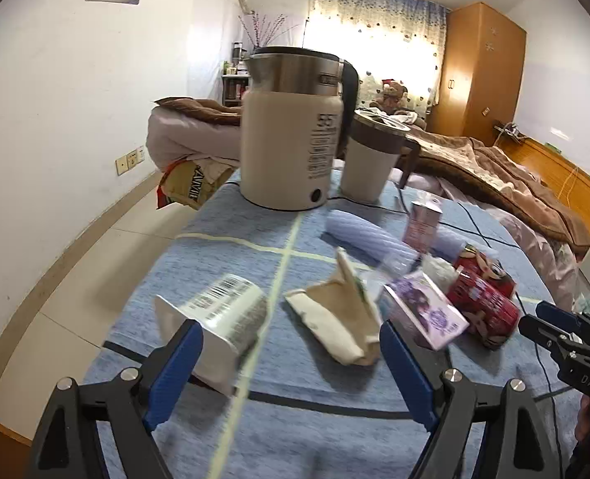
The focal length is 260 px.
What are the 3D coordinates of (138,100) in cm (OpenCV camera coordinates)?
(-84.8, -77.8, 105.1)

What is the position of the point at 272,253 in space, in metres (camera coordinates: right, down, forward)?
(-0.023, 0.015, 0.263)

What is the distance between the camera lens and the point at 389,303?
0.189 m

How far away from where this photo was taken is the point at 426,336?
157 millimetres

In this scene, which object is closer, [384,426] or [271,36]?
[384,426]

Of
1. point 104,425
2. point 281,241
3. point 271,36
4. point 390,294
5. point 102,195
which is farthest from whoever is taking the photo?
point 271,36

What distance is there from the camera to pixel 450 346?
0.189 meters

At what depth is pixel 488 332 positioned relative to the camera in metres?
0.173

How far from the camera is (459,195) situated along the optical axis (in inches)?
24.61

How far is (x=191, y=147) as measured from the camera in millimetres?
586

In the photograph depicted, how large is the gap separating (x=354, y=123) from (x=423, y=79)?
263.5 cm

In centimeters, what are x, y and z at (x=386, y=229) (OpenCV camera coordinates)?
(12.6, -1.5, 33.7)

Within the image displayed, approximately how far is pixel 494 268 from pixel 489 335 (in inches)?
3.15

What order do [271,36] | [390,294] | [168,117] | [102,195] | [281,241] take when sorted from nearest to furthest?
[390,294], [281,241], [168,117], [102,195], [271,36]

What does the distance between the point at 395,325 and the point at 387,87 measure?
2796 millimetres

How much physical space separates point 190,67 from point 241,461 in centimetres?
207.1

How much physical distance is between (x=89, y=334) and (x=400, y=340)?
3.105 ft

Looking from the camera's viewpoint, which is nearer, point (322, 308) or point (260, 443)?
point (260, 443)

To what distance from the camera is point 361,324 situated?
0.166 m

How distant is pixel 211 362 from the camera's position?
0.130 metres

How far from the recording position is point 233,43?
1.955 meters

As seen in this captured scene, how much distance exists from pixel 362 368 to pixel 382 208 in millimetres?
276

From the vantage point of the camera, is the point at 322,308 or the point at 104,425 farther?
the point at 322,308
